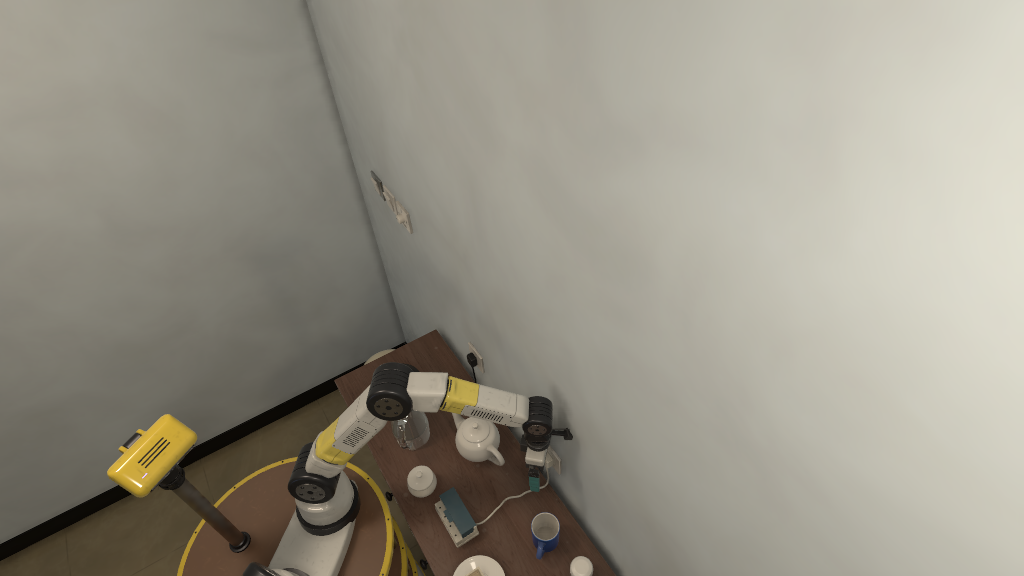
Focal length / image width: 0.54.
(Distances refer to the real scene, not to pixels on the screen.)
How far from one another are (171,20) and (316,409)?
1889 millimetres

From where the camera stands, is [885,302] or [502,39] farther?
[502,39]

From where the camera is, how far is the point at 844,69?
1.519 ft

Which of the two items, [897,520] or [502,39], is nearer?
[897,520]

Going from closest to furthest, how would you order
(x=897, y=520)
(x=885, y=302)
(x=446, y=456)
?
(x=885, y=302), (x=897, y=520), (x=446, y=456)

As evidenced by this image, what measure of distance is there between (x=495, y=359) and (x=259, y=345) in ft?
4.48

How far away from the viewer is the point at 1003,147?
15.48 inches

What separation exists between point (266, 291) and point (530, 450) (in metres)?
1.50

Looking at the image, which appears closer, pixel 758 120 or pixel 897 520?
pixel 758 120

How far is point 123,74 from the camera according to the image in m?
1.67

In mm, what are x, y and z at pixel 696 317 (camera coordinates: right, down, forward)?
(252, 40, 775)

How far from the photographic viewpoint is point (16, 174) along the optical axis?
65.78 inches

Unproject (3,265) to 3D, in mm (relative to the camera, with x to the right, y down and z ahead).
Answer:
(-1610, -71, 1794)

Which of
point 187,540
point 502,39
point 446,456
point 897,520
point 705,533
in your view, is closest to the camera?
point 897,520

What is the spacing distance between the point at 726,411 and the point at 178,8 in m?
1.82

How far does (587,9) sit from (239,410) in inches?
103.32

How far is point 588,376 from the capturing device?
3.852 feet

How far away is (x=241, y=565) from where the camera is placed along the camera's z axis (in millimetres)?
1532

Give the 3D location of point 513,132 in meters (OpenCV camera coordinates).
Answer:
(0.003, -0.274, 0.998)

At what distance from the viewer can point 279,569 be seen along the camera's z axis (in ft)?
4.55

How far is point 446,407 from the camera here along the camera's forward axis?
1286mm

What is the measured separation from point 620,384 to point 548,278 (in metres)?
0.25

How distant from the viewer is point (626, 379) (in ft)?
3.39
